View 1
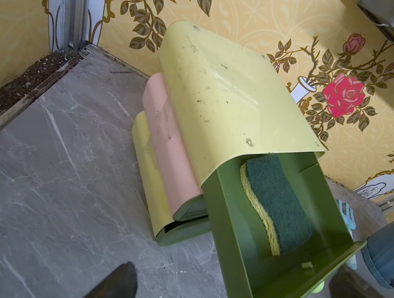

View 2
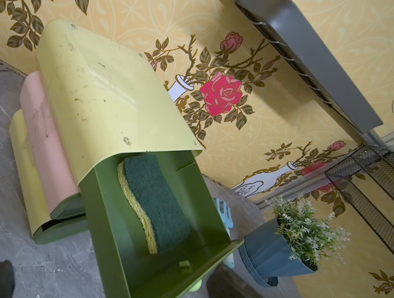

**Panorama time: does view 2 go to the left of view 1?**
no

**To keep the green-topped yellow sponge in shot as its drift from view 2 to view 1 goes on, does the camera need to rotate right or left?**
right

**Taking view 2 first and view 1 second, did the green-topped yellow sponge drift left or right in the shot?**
right

